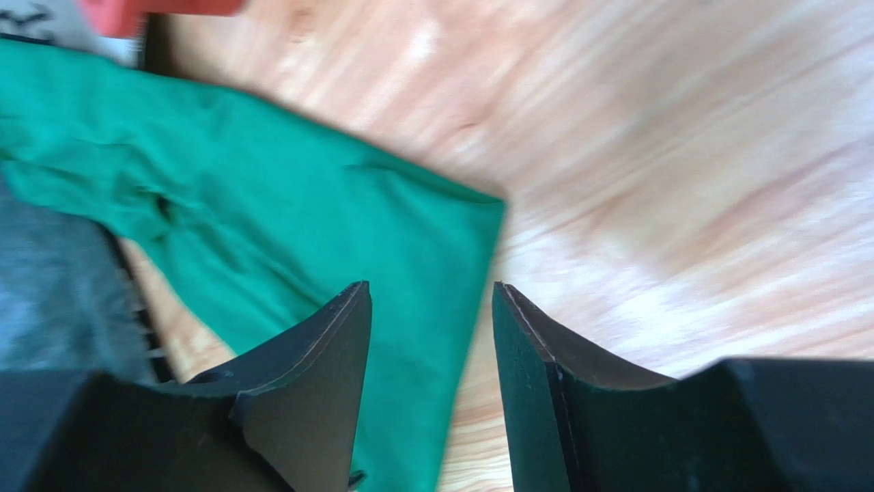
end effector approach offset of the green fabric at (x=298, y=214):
4.5 in.
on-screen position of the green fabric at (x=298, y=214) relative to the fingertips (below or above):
Above.
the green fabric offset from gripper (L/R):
3.4 in left.
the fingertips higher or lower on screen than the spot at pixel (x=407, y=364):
Higher.
